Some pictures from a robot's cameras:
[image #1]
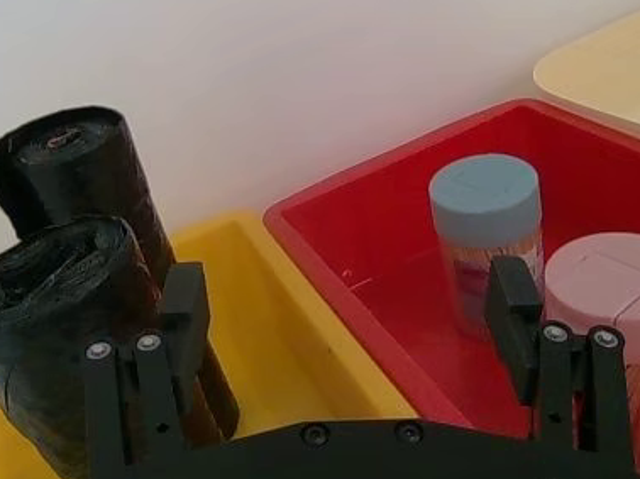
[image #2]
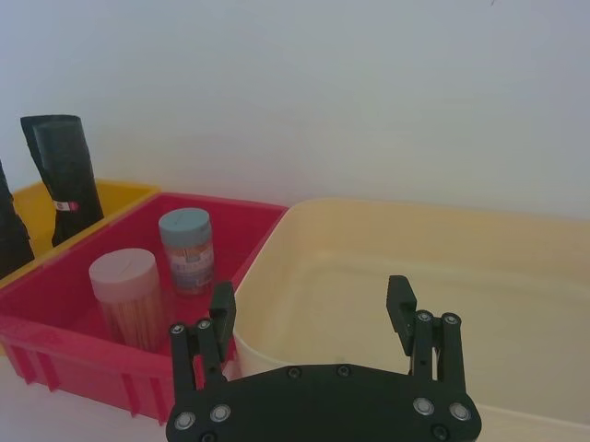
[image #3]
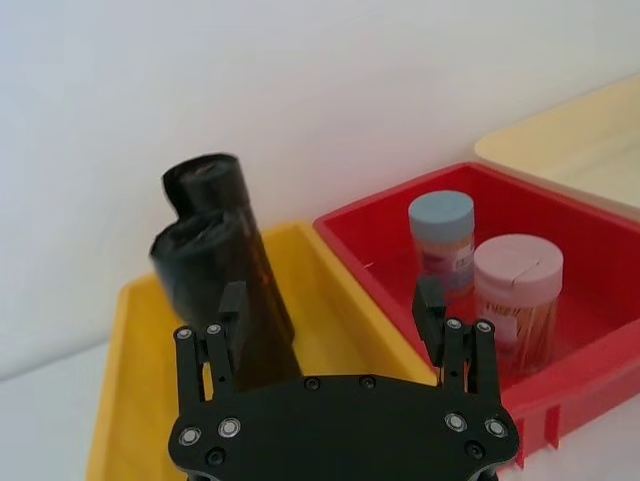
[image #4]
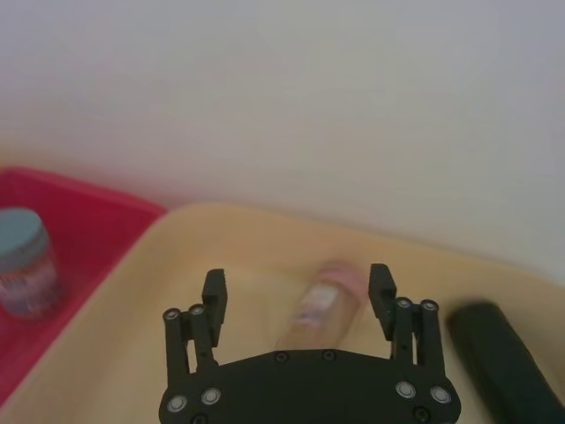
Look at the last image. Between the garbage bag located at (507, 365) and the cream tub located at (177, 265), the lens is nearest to the garbage bag.
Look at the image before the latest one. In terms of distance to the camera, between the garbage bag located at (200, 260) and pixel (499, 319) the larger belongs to pixel (499, 319).
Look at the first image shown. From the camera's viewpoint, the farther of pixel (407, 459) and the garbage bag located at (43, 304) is the garbage bag located at (43, 304).
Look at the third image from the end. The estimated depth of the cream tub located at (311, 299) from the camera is 370 mm.
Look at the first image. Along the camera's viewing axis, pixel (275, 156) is 388 mm out.
